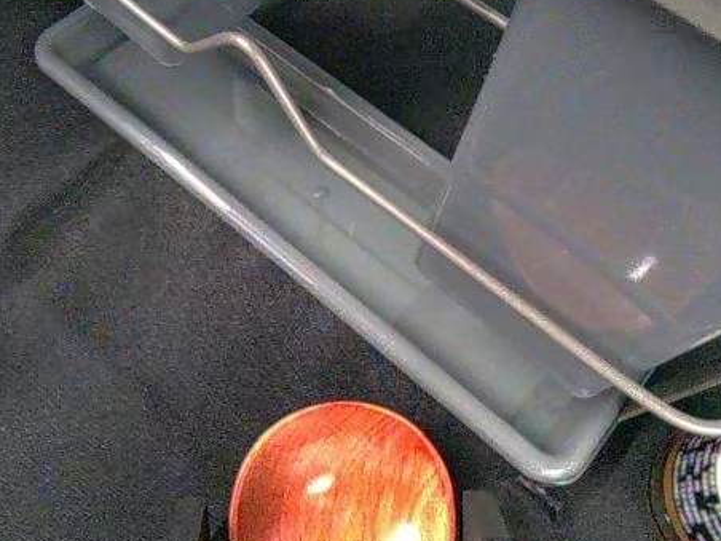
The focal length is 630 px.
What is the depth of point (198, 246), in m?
0.217
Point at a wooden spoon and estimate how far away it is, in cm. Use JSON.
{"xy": [342, 513], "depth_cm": 17.7}
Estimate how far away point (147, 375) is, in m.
0.200
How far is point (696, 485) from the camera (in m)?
0.160
